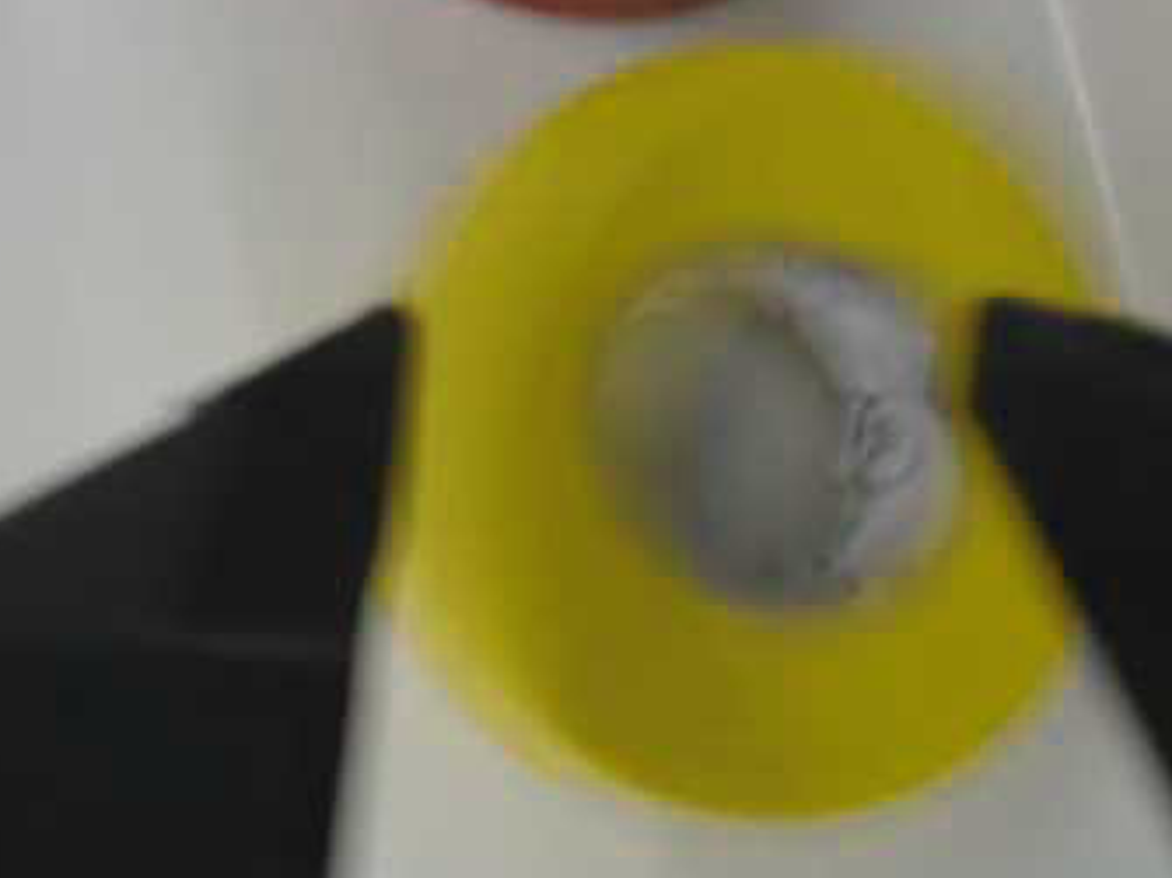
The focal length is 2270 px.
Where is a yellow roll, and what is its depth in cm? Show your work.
Location: (596, 652)
Opposite edges: (718, 811), (750, 49)
Apparent size = √((750 − 718)² + (811 − 49)²) = 763 px
True size ≈ 7.4 cm
Distance = focal length × true size / apparent size = 2270 × 7.4 / 763 = 22.0 cm
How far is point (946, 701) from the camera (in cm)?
21.4
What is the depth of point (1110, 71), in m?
0.26
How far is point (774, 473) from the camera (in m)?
0.24
